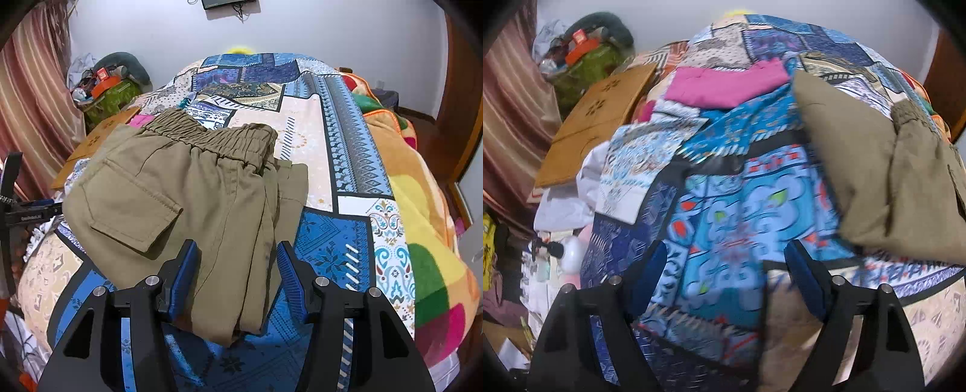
the pink folded cloth located at column 724, row 84 depth value = 0.33 m.
distance from camera to the wooden board located at column 598, row 120 = 0.38 m.
camera range to the pants located at column 884, row 175 = 0.10 m.
point-to-point distance the wooden board located at column 598, row 120–the pink folded cloth located at column 724, row 84 = 0.34 m.
